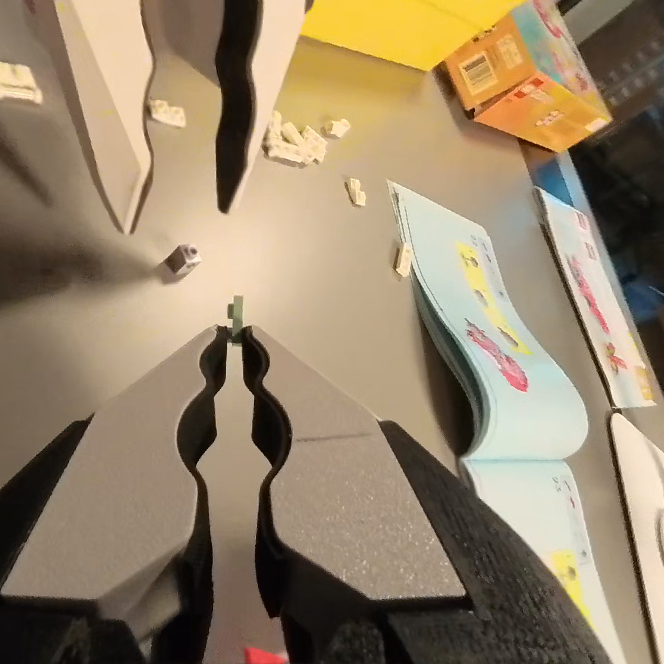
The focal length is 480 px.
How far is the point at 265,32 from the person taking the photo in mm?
149

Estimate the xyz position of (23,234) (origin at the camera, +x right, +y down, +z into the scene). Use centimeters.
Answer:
(-10.4, -3.2, 14.6)

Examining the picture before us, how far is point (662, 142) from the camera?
13.500 ft

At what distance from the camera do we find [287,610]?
0.237 ft

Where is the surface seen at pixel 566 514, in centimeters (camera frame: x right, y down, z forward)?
(14.4, 12.1, 33.6)

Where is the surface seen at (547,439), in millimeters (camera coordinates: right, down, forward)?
(125, 70, 324)

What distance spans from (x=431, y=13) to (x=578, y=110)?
0.277 metres

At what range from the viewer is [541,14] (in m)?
0.582

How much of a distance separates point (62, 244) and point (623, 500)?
444 mm

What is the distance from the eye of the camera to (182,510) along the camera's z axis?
71 millimetres

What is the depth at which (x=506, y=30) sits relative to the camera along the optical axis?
479mm

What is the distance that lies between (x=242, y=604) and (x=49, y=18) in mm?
174

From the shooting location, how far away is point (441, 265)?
0.353 meters

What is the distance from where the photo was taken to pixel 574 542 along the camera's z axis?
33.1 centimetres

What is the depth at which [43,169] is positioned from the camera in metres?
0.161
